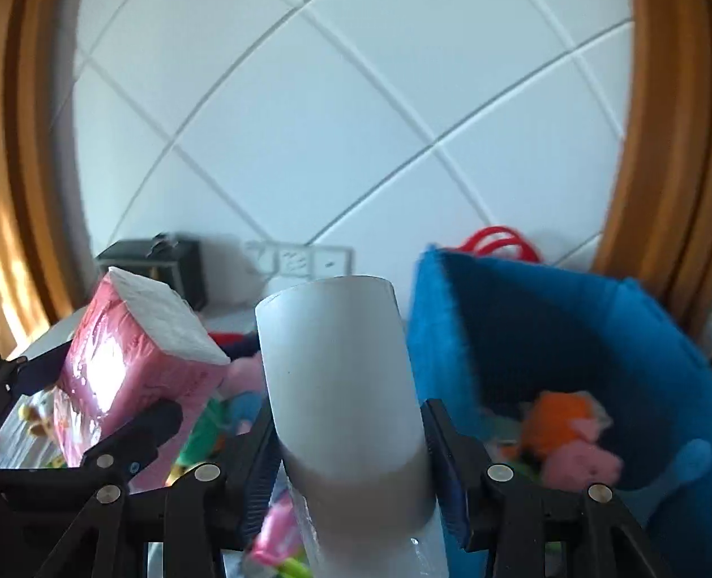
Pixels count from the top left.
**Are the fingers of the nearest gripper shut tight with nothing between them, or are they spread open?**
They are spread open around an object.

**Please compute the straight-line distance between the blue crate at pixel (577, 357) and the white cylinder at pixel (350, 426). Answer in inches. A rough figure will do.**
Straight-line distance, the blue crate at pixel (577, 357) to the white cylinder at pixel (350, 426): 26 in.

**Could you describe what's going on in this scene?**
Black grippers are at work in front of a white tiled wall, with a white cylinder between the nearest fingers and a pink package by another gripper on the left. A blue bin with soft-looking toys inside stands on the right, and more colorful items lie behind the grippers. A dark box and some wall sockets are visible at the back.

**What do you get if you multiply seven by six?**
Seven times six is 42.

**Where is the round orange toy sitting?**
In the blue bin

